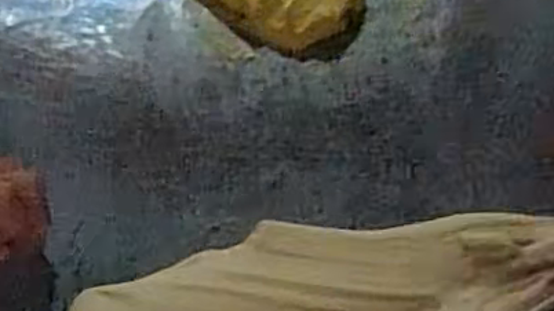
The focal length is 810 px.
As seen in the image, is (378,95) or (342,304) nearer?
(342,304)

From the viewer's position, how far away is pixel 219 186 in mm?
496

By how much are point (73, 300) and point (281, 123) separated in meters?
0.168

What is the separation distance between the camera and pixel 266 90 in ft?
1.691

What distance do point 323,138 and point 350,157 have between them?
2.1 cm

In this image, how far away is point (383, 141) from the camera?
520 mm

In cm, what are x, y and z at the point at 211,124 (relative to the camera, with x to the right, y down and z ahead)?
(-4.1, -1.9, 50.7)

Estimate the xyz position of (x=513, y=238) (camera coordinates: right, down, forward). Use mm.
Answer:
(138, 50, 499)

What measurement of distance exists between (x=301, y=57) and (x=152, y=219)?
0.460 ft

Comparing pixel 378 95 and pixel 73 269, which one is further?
pixel 378 95

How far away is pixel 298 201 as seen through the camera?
19.68 inches

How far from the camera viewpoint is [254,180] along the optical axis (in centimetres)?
50.0

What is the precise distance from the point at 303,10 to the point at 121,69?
0.396 feet

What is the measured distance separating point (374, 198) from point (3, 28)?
0.256 meters

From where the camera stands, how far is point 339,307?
1.548 ft

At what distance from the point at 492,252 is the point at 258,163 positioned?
14.7 cm

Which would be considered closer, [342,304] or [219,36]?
[342,304]

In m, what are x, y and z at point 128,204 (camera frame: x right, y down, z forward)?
(-0.089, 0.029, 0.484)

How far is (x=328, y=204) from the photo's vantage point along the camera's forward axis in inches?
19.72

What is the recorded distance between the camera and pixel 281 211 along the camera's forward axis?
0.496m

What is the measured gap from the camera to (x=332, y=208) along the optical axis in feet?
1.643
